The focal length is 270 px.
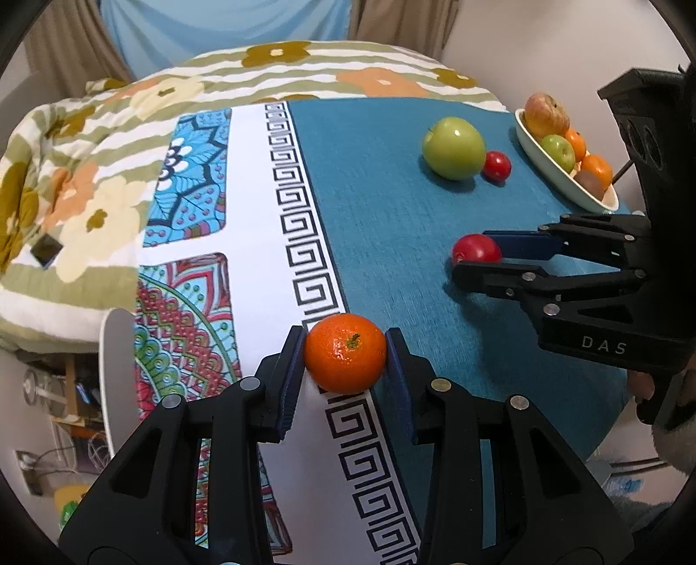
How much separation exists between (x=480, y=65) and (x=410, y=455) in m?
1.448

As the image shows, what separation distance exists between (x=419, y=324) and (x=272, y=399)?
10.0 cm

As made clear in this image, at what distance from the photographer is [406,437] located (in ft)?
0.378

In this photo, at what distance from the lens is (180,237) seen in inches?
6.13

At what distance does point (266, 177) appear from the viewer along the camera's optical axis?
19.1cm

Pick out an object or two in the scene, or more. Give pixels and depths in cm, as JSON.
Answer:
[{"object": "white bowl", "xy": [547, 167], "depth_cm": 22.5}, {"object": "mandarin", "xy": [345, 352], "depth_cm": 9.9}]

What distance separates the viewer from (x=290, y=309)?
144 mm

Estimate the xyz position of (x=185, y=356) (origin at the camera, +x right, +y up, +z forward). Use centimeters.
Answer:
(-8.8, -4.9, 12.1)

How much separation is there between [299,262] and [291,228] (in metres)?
0.026

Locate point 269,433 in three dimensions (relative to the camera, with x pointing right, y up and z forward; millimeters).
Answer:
(-22, -47, 62)

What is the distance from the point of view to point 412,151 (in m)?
0.228

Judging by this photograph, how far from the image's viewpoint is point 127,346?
10.2cm

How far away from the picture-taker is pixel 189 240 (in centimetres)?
15.6

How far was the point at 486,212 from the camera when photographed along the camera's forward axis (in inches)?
7.90

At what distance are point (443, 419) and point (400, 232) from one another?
13.5cm

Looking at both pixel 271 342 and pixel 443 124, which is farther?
pixel 443 124

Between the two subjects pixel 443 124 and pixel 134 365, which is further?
pixel 443 124

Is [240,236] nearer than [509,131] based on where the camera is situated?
Yes
